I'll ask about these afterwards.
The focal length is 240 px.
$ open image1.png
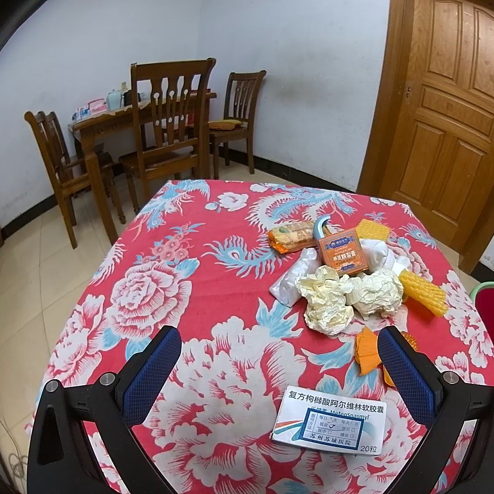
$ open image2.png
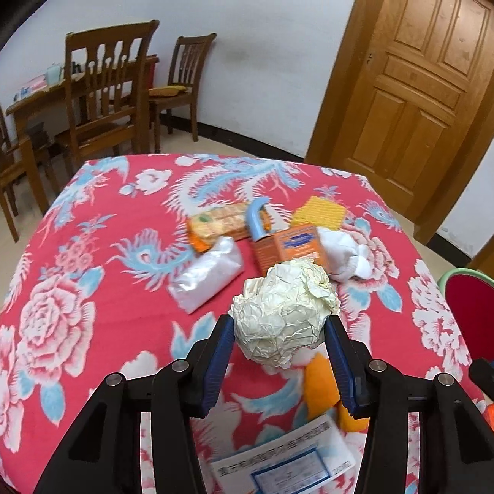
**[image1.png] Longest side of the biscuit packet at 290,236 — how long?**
6.3 centimetres

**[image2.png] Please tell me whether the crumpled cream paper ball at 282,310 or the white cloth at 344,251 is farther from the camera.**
the white cloth

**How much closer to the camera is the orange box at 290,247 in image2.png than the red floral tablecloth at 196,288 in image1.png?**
7.3 centimetres

